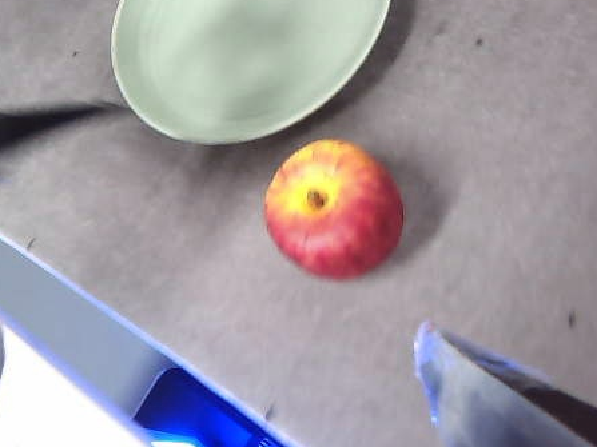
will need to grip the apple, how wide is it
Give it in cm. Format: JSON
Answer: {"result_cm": 7.1}
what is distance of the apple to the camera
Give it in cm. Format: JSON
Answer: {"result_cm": 29.9}
